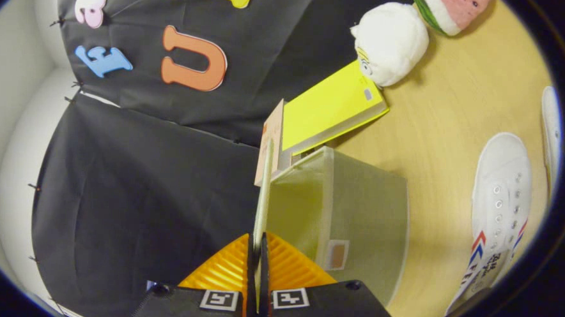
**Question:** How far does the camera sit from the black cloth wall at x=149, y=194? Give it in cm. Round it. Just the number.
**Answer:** 92

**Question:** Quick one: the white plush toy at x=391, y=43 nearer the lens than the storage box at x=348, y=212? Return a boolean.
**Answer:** False

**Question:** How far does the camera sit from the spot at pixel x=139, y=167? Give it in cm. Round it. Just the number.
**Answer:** 92

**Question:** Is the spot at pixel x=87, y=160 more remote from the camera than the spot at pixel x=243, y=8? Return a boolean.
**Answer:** True

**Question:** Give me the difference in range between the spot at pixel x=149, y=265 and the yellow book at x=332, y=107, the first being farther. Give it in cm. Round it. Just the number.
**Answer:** 36

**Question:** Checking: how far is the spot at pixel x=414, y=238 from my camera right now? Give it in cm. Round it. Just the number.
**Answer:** 23

